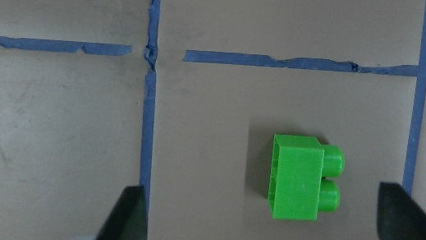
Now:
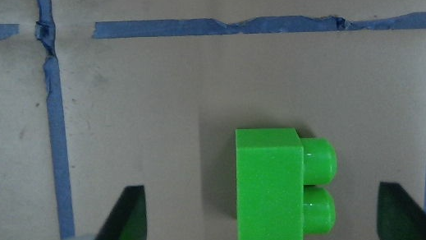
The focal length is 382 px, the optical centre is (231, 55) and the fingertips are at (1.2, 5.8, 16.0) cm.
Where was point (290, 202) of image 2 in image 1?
[311, 187]
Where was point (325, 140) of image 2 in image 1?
[338, 147]
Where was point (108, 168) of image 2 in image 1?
[181, 154]
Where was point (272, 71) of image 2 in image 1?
[304, 95]
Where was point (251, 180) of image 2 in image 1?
[286, 169]
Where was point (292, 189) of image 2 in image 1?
[314, 178]
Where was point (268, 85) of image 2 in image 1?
[301, 105]
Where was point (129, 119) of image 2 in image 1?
[200, 120]
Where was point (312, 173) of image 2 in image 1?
[326, 169]
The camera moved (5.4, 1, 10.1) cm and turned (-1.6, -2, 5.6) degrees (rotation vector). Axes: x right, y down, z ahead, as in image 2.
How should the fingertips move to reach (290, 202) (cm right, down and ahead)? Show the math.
Match in image 1: (311, 187)
Lens distortion: small
With the camera's turn undone = (311, 187) rotated by (1.6, 2, -5.6) degrees = (336, 167)
Shift in x = 336 − 290 = 46 px
Pixels from centre = 336 − 231 = 105 px
Depth = (focal length × move right − pixels from centre × move ahead) ÷ shift = (382 × 5.4 − 105 × 10.1) ÷ 46 = (2062.8 − 1060.5) ÷ 46 = 1002.3 ÷ 46 = 21.8 cm
Right of the camera = (x − centre x) × depth ÷ focal length = (290 − 231) × 21.8 ÷ 382 = 3.4 cm
Down from the camera = (y − centre y) × depth ÷ focal length = (202 − 55) × 21.8 ÷ 382 = 8.4 cm
Offset = (right, down, depth) − fingertips = (3.4, 8.4, 21.8) − (1.2, 5.8, 16.0) = (2.2, 2.6, 5.8) cm
Between the fingers? no
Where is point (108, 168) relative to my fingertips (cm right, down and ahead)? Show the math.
Match in image 1: (181, 154)
Lens distortion: small
With the camera's turn undone = (181, 154) rotated by (1.6, 2, -5.6) degrees = (204, 146)
Shift in x = 204 − 108 = 96 px
Pixels from centre = 204 − 231 = -27 px
Depth = (focal length × move right − pixels from centre × move ahead) ÷ shift = (382 × 5.4 − (-27) × 10.1) ÷ 96 = (2062.8 − (-272.7)) ÷ 96 = 2335.5 ÷ 96 = 24.3 cm
Right of the camera = (x − centre x) × depth ÷ focal length = (108 − 231) × 24.3 ÷ 382 = -7.8 cm
Down from the camera = (y − centre y) × depth ÷ focal length = (168 − 55) × 24.3 ÷ 382 = 7.2 cm
Offset = (right, down, depth) − fingertips = (-7.8, 7.2, 24.3) − (1.2, 5.8, 16.0) = (-9.0, 1.4, 8.3) cm
Between the fingers? no
